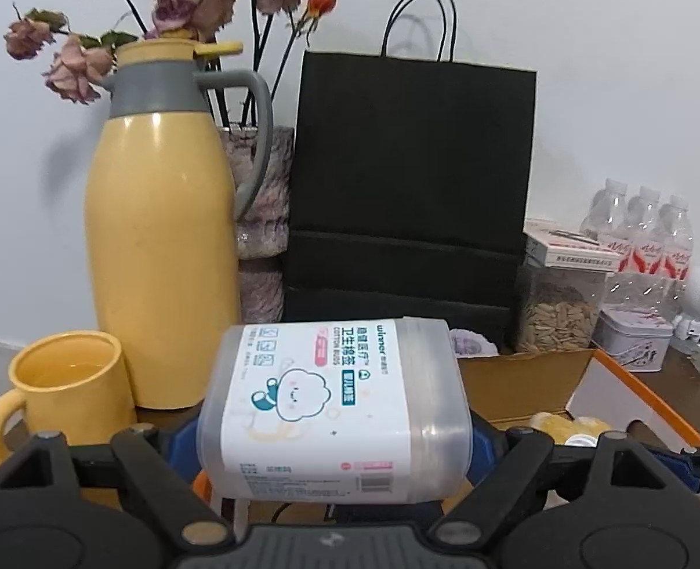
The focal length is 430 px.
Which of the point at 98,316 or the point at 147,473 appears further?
the point at 98,316

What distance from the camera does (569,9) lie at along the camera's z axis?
447 millimetres

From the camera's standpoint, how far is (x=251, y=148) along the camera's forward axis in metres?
0.43

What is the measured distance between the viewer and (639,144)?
0.50 m

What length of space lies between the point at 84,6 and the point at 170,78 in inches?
17.14

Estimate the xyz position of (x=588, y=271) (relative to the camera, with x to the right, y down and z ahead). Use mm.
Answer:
(263, -17, 423)

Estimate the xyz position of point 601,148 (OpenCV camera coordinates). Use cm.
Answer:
(35.1, -19.2, 50.7)

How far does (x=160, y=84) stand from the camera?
11.43 inches

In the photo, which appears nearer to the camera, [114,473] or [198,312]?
[114,473]

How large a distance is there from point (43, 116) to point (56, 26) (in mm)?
250

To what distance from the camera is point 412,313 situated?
18.82 inches

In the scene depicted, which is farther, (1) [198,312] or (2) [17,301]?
(2) [17,301]

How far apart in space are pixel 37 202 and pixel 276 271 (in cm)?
47.6

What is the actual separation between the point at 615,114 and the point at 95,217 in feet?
2.08

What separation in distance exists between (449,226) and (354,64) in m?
0.20

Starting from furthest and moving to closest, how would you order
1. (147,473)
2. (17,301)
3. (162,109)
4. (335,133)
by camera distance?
(17,301), (335,133), (162,109), (147,473)

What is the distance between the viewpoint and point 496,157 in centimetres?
41.9

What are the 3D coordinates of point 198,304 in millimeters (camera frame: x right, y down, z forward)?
(-124, 16, 338)

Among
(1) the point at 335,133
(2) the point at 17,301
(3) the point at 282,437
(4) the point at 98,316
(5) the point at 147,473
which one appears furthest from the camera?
(2) the point at 17,301

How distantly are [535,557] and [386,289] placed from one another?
429 millimetres

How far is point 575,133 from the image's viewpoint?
1.658ft

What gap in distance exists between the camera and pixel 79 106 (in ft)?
1.76

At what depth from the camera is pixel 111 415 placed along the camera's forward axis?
27.2cm
